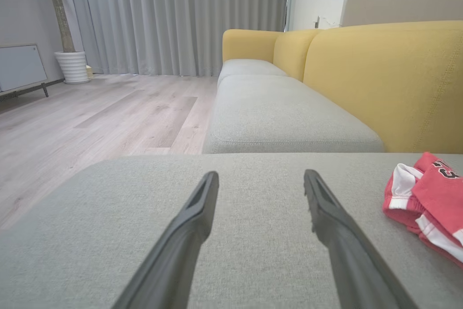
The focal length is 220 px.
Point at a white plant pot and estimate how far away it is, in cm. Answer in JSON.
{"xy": [71, 60], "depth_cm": 254.9}
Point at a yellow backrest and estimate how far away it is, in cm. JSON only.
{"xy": [426, 78], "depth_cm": 58.5}
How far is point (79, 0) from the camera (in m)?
2.875
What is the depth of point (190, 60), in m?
3.411
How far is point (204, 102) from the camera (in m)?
2.178
